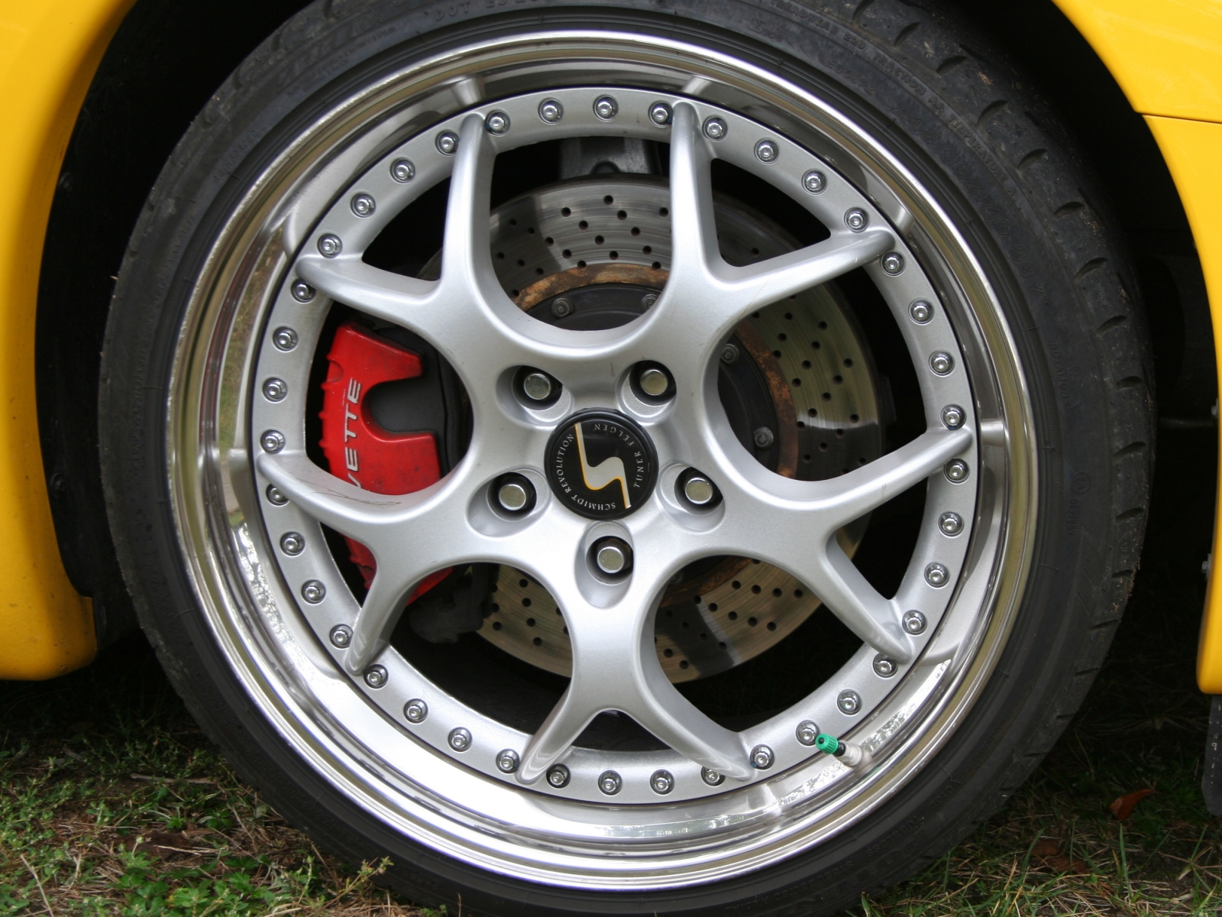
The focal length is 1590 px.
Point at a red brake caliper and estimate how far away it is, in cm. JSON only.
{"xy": [370, 439], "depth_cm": 101.4}
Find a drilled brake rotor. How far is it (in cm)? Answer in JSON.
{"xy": [782, 356], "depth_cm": 101.4}
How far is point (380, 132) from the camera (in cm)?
93.0
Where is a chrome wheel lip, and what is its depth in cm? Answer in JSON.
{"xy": [315, 709], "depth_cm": 100.0}
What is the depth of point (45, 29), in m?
0.87
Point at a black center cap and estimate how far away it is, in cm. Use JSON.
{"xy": [602, 464], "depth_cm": 94.3}
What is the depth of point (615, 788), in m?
1.00
